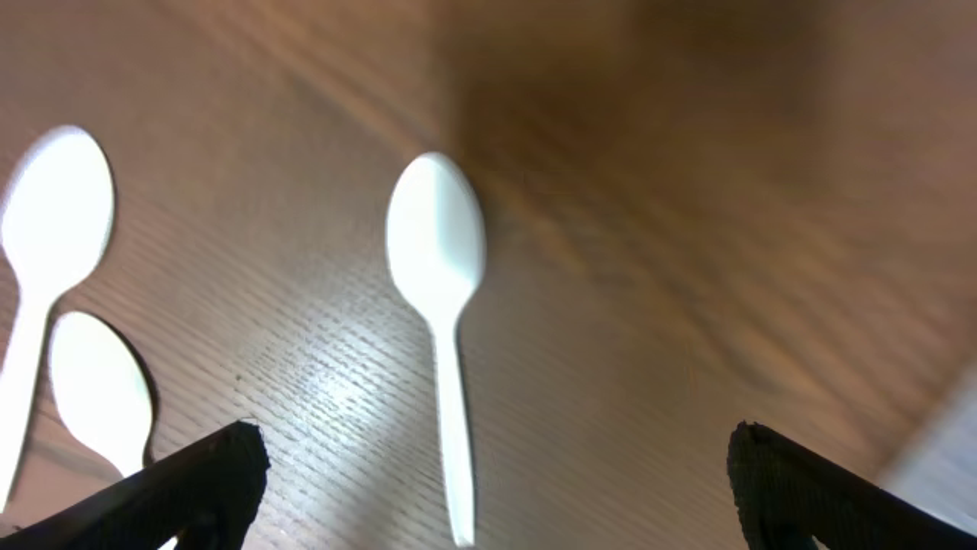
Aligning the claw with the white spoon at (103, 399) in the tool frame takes 166 mm to the left and 67 mm down.
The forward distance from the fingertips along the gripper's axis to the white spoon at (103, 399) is 93 mm.
